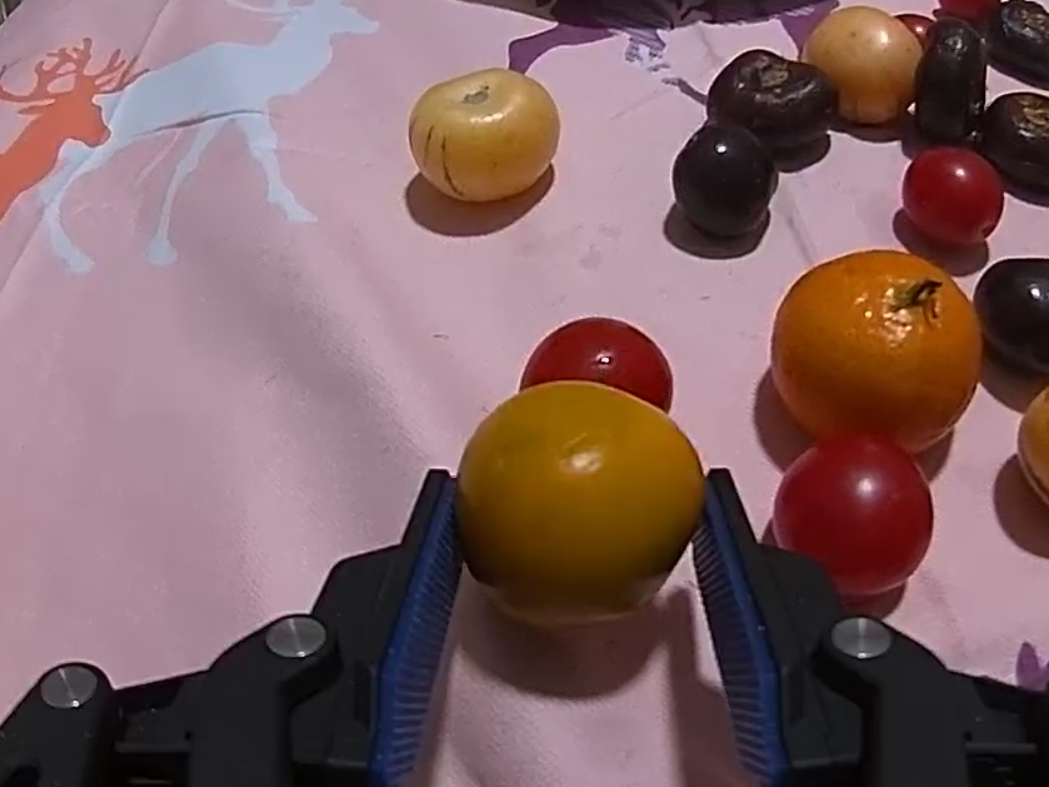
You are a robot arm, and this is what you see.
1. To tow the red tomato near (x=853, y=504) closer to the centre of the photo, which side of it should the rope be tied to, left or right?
left
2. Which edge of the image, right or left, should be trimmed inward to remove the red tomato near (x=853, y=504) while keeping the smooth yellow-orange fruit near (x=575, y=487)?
right
